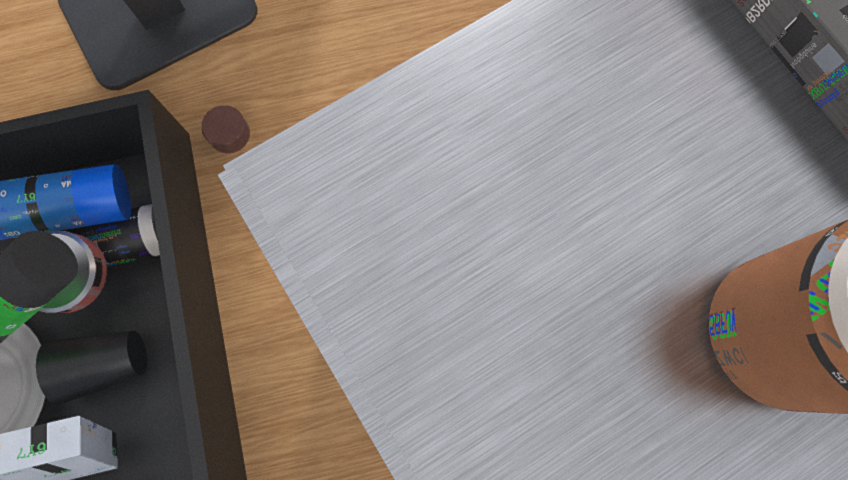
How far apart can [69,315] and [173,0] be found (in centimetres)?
39.8

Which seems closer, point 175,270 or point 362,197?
point 362,197

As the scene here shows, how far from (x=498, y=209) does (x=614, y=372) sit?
104 millimetres

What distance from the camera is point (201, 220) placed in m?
0.764

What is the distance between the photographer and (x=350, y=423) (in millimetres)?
719

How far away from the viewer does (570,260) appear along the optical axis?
1.144ft

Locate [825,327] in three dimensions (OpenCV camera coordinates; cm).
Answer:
(14.9, 3.2, 24.1)

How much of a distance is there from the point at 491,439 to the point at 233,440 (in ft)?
1.467

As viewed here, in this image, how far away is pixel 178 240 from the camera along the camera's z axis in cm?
66.5

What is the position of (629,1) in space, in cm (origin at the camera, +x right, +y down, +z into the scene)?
(12.1, -14.1, 38.4)

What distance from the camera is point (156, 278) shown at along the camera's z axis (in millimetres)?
755

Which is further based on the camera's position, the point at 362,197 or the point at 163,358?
the point at 163,358

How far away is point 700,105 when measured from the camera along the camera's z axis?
1.210 ft

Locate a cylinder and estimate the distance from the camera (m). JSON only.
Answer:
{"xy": [225, 129], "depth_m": 0.769}

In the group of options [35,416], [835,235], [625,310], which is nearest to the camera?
[835,235]

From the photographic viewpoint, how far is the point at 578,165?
36.1cm

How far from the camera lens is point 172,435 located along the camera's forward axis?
0.715 m

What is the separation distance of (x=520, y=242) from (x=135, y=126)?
54.2cm
